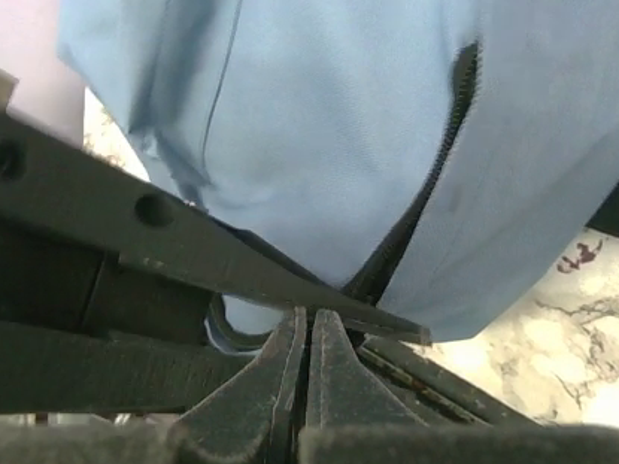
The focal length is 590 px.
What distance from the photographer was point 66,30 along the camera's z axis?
411 mm

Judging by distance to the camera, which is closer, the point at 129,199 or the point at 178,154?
the point at 129,199

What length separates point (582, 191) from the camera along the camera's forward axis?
0.205 meters

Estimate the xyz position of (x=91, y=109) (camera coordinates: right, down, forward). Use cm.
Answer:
(-24.9, -14.0, 68.4)

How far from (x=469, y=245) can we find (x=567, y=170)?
4.1 centimetres

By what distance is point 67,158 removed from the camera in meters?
0.132

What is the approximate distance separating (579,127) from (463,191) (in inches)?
1.72

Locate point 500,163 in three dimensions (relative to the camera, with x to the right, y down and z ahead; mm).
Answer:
(55, -20, 166)

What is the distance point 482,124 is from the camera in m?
0.156

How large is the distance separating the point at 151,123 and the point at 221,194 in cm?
5.8

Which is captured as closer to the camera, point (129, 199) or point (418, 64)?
point (129, 199)

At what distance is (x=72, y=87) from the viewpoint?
70.5 cm

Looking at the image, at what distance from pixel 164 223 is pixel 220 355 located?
1.45 inches

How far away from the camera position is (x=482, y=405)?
320 mm

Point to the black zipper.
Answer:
[451,133]

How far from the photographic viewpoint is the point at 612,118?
0.598 ft

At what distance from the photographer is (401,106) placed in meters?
0.225

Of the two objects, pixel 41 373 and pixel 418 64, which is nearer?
pixel 41 373
